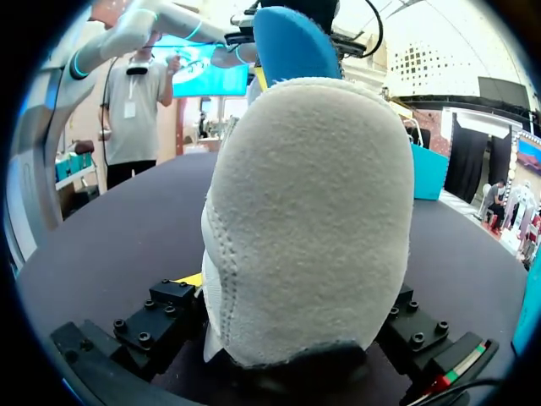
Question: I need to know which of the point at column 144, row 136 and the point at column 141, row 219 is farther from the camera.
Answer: the point at column 144, row 136

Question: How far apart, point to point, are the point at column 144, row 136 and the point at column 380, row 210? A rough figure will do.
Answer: 45 inches

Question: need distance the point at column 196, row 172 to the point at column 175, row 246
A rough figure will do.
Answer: 13 inches

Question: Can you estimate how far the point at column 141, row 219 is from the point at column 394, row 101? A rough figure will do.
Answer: 293 inches

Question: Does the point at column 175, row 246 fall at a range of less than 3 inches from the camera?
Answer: nope

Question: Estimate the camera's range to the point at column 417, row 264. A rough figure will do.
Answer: 6 inches

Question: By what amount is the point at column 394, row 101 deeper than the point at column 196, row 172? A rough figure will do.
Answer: 169 inches

